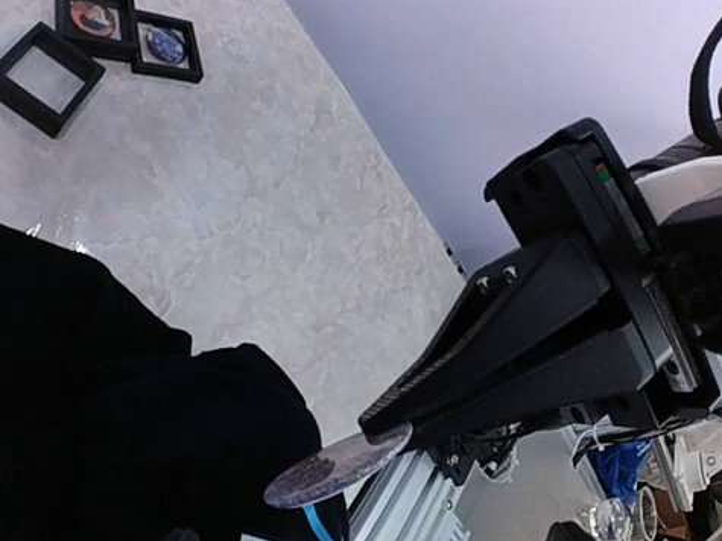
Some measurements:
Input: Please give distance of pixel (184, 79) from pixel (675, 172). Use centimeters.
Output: Approximately 42.0 cm
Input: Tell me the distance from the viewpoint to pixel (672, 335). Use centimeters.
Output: Approximately 13.9 cm
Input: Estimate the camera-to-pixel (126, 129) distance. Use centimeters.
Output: Approximately 37.9 cm
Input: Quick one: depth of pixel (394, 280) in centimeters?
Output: Approximately 56.5 cm
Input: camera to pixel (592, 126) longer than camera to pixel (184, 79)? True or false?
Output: False
